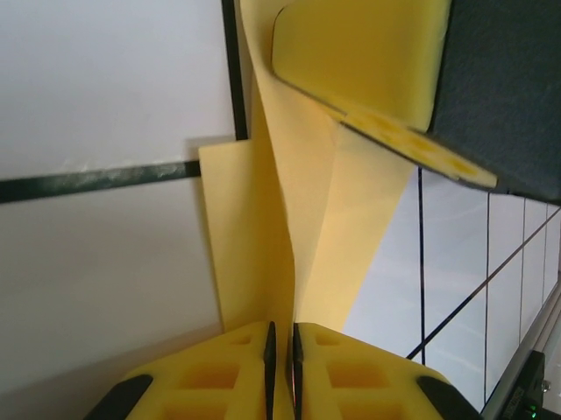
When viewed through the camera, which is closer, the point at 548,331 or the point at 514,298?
the point at 514,298

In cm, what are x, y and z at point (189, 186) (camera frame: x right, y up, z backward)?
(-2.0, 0.6, -7.9)

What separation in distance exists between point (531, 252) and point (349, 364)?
350 mm

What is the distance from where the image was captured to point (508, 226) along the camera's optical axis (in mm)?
269

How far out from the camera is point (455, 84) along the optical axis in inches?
2.51

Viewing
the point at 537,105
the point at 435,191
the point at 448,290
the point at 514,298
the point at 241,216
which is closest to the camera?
the point at 537,105

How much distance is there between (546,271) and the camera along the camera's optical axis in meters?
0.396

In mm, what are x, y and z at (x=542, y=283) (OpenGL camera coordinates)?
(292, -80, -381)

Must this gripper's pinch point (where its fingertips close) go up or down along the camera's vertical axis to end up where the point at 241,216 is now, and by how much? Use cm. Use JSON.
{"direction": "up", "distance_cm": 3.3}

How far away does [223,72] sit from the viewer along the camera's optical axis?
0.083 meters

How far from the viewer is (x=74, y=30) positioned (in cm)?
6.2

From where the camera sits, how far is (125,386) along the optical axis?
6.1 cm

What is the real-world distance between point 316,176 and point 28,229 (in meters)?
0.071

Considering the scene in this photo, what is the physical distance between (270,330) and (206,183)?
39mm

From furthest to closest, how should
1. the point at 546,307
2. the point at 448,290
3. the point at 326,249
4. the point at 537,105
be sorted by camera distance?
the point at 546,307 > the point at 448,290 > the point at 326,249 > the point at 537,105

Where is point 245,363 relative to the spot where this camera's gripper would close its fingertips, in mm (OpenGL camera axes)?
(-8, 4, 25)

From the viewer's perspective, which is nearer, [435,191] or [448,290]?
[435,191]

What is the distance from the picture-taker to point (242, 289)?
9.0 centimetres

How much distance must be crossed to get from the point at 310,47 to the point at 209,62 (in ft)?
0.077

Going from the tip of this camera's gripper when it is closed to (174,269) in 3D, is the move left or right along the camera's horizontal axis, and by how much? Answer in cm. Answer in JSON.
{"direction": "left", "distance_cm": 2.5}

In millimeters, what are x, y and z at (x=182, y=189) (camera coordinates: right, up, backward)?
(-22, 5, -78)

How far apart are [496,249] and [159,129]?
25.8cm

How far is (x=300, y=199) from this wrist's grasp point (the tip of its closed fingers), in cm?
3.8

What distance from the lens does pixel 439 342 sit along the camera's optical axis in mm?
188

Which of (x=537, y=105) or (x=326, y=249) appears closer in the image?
(x=537, y=105)

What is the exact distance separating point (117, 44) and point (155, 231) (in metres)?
0.038

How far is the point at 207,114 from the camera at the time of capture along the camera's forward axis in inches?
3.19
